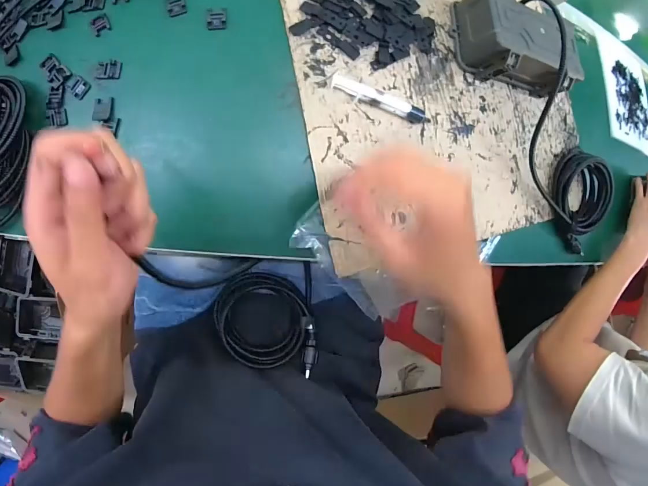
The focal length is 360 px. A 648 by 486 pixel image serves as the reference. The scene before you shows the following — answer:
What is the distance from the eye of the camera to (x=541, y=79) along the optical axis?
1.231 feet

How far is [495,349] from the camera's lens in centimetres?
30.7

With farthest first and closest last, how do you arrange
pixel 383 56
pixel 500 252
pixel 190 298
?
pixel 190 298 → pixel 500 252 → pixel 383 56

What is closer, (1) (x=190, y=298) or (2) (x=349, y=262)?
(2) (x=349, y=262)

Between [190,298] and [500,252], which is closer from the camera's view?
[500,252]

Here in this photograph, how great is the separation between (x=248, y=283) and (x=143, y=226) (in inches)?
11.18

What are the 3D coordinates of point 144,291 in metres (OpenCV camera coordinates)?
(-0.266, 0.077, 0.483)

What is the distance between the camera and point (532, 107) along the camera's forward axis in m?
0.411

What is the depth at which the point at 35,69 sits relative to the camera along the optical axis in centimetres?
26.9

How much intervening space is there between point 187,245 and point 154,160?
0.093 m

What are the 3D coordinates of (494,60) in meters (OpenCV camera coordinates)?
(0.202, -0.197, 0.333)

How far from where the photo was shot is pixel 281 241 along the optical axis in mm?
361

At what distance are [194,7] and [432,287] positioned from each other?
36.3 cm

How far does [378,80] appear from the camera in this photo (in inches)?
14.12

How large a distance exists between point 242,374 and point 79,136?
0.334 meters

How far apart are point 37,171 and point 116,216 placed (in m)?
0.054

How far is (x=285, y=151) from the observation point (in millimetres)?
349

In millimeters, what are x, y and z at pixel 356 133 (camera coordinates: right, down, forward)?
(36, -113, 359)

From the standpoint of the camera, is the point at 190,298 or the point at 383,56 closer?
the point at 383,56

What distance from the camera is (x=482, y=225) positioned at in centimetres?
40.4

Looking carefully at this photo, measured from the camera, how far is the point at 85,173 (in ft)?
0.438

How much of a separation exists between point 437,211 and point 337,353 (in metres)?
0.314

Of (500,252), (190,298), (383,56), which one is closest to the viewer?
(383,56)
